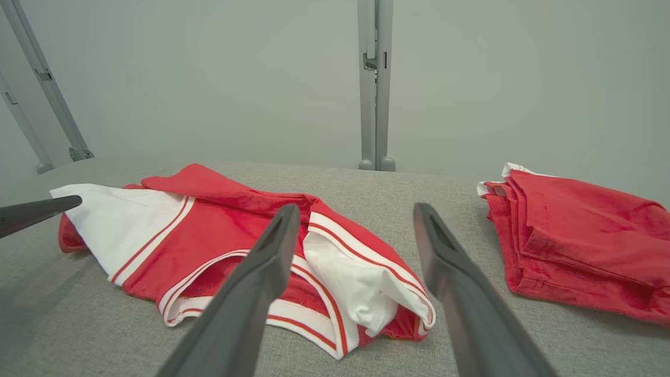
- Which object has the greater depth, the spot at pixel (628, 273) or the spot at pixel (177, 51)? Use a full sentence.
- Out of the spot at pixel (628, 273) and the spot at pixel (177, 51), the one further from the camera is the spot at pixel (177, 51).
- Say how far the spot at pixel (177, 51) is from the spot at pixel (258, 49). Use m. A rough figure will do. Use a full sentence.
- A straight line from the spot at pixel (177, 51) to the spot at pixel (258, 49) would be 0.23 m long.
- The spot at pixel (29, 279) and the spot at pixel (114, 36): which one is nearer to the camera? Use a full sentence.
- Of the spot at pixel (29, 279) and the spot at pixel (114, 36), the camera is closer to the spot at pixel (29, 279).
